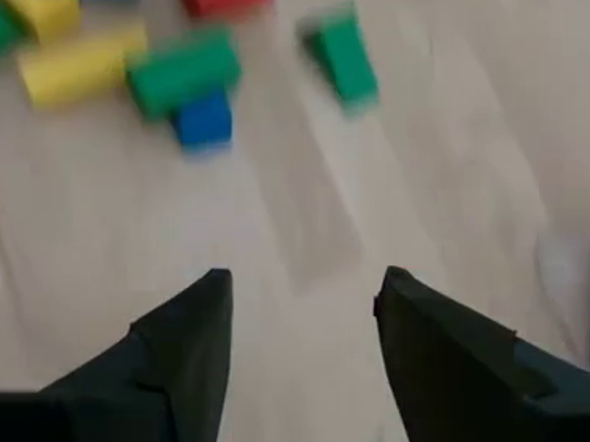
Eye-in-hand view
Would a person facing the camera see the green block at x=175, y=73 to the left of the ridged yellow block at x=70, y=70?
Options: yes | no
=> yes
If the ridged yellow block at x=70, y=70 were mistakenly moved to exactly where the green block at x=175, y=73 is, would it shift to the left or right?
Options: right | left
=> right
